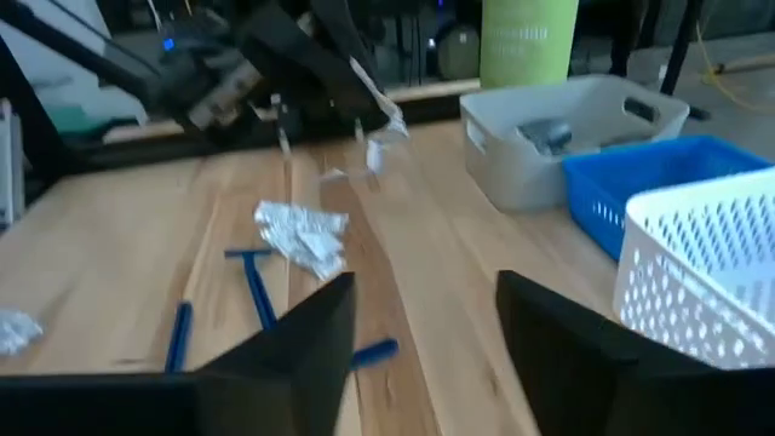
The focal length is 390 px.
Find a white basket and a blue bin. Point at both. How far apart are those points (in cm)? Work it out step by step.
White basket: pixel (695, 279), depth ≈ 18.9 cm
Blue bin: pixel (609, 176), depth ≈ 36.4 cm
Difference in the image plane ≈ 8.8 cm
Depth difference = 36.4 - 18.9 = 17.5 cm
Distance = √(difference in the image plane² + depth difference²) = √(8.8² + 17.5²) = 19.6 cm
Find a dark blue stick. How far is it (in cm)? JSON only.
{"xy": [178, 340], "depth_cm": 27.6}
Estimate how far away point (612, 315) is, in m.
0.277
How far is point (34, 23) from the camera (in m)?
0.435
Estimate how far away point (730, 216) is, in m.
0.264
